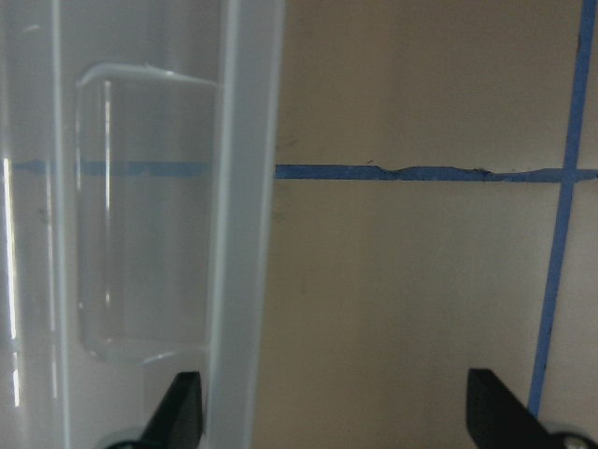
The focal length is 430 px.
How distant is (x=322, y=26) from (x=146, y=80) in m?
0.124

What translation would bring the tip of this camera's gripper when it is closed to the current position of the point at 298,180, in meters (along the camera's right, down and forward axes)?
(-0.015, -0.090, 0.147)

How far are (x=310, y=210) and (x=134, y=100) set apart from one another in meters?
0.142

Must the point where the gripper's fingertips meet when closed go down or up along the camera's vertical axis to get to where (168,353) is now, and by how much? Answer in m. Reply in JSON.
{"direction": "down", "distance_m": 0.041}

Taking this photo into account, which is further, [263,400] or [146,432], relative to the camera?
[263,400]

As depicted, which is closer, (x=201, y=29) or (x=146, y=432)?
(x=146, y=432)

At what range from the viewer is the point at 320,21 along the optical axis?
0.286 m

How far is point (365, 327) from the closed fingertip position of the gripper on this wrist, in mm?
177

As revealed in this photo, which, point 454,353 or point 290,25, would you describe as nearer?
point 290,25

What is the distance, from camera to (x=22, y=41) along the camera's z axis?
283 mm

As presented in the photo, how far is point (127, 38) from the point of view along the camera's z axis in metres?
0.285

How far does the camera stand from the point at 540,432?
0.110 meters

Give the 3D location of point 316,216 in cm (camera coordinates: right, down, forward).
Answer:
(0.8, -0.4, 31.3)

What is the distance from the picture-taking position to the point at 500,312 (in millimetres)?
332

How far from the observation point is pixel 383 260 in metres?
0.321

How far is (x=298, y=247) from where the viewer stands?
317 millimetres

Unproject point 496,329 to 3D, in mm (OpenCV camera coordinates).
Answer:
(149, 84, 335)

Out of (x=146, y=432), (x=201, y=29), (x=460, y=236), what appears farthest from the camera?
(x=460, y=236)

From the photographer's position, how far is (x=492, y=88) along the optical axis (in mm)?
298

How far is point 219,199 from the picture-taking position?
308 millimetres

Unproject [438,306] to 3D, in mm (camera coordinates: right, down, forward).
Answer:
(102, 65, 329)

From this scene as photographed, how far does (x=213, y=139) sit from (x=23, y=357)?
22.2cm

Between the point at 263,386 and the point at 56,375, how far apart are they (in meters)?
0.159

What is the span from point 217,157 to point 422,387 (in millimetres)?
239

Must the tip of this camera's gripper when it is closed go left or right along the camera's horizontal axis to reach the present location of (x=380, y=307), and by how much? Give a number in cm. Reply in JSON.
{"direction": "right", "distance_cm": 4.7}

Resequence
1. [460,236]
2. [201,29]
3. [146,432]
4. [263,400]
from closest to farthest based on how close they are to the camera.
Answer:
[146,432] → [201,29] → [460,236] → [263,400]
